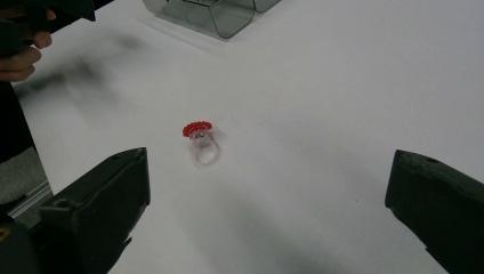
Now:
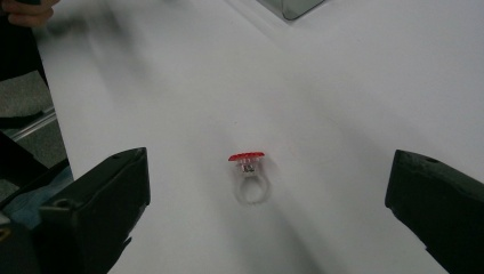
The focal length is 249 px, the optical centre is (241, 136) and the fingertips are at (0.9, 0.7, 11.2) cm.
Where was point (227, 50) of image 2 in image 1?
[180, 68]
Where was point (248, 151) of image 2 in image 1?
[197, 121]
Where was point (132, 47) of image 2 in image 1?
[104, 83]
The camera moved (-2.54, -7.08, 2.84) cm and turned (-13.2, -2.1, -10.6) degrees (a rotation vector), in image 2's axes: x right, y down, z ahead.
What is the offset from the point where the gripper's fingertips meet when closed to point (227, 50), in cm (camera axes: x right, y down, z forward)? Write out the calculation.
Same point in image 1: (180, 68)
Lens distortion: small
Corrected for the turn = (180, 68) rotated by (13.2, 2.1, 10.6) degrees = (204, -9)
Shift in y = -9 - 50 = -59 px
Pixels from centre = -9 - 136 = -145 px
Depth = (focal length · move down - pixels from centre · move ahead) / shift = (249 · (-7.08) - (-145) · 2.84) / (-59) = (-1762.92 - (-411.8)) / (-59) = -1351.12 / (-59) = 22.9 cm
Right of the camera = (x - centre x) · depth / focal length = (227 - 241) · 22.9 / 249 = -1.3 cm
Down from the camera = (y - centre y) · depth / focal length = (50 - 136) · 22.9 / 249 = -7.9 cm
Offset = (right, down, depth) - fingertips = (-1.3, -7.9, 22.9) - (0.9, 0.7, 11.2) = (-2.2, -8.6, 11.7) cm
Between the fingers? no
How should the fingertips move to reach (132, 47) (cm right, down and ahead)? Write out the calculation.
Same point in image 1: (104, 83)
Lens distortion: small
Corrected for the turn = (104, 83) rotated by (13.2, 2.1, 10.6) degrees = (122, -6)
Shift in y = -6 - 47 = -53 px
Pixels from centre = -6 - 136 = -142 px
Depth = (focal length · move down - pixels from centre · move ahead) / shift = (249 · (-7.08) - (-142) · 2.84) / (-53) = (-1762.92 - (-403.28)) / (-53) = -1359.64 / (-53) = 25.7 cm
Right of the camera = (x - centre x) · depth / focal length = (132 - 241) · 25.7 / 249 = -11.3 cm
Down from the camera = (y - centre y) · depth / focal length = (47 - 136) · 25.7 / 249 = -9.2 cm
Offset = (right, down, depth) - fingertips = (-11.3, -9.2, 25.7) - (0.9, 0.7, 11.2) = (-12.2, -9.9, 14.5) cm
Between the fingers? no
